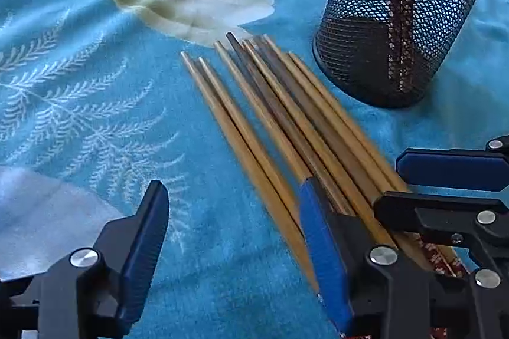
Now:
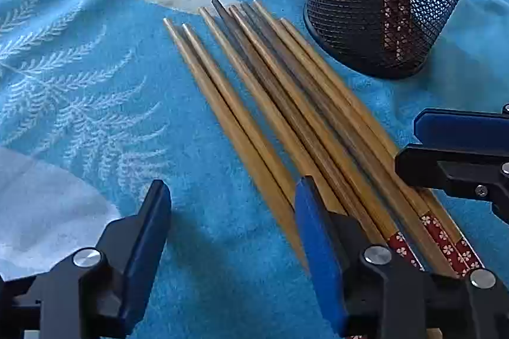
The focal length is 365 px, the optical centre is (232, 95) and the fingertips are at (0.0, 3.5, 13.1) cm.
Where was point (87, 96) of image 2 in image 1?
[111, 125]
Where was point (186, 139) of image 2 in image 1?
[203, 166]
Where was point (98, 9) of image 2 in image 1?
[119, 41]
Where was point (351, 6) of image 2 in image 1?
[357, 37]
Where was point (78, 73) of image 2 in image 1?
[102, 103]
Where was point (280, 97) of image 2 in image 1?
[290, 128]
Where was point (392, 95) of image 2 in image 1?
[395, 124]
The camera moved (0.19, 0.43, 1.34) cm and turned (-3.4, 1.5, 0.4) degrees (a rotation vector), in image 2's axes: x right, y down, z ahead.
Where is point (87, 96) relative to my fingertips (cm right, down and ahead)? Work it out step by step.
Match in image 1: (111, 125)
Lens distortion: too large to triangulate
Estimated depth ~ 15.3 cm
Right of the camera ~ -6.4 cm
Down from the camera ~ 0.0 cm
Offset = (right, down, depth) - fingertips = (-6.4, 0.0, 15.3) - (0.0, 3.5, 13.1) = (-6.4, -3.5, 2.2) cm
If I closed now, would that point be between the fingertips? no
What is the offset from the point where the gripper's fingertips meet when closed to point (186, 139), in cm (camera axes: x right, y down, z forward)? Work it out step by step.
Match in image 1: (203, 166)
Lens distortion: small
Without the rotation = (203, 166) rotated by (3.4, -1.5, -0.4) degrees = (194, 144)
Parallax in x = 194 - 186 = 8 px, too small to triangulate
Estimated depth ~ 14.7 cm
Right of the camera = (x - centre x) * depth / focal length = (186 - 232) * 14.7 / 365 = -1.9 cm
Down from the camera = (y - centre y) * depth / focal length = (139 - 95) * 14.7 / 365 = 1.8 cm
Offset = (right, down, depth) - fingertips = (-1.9, 1.8, 14.7) - (0.0, 3.5, 13.1) = (-1.9, -1.7, 1.6) cm
If I closed now, would that point be between the fingertips? no
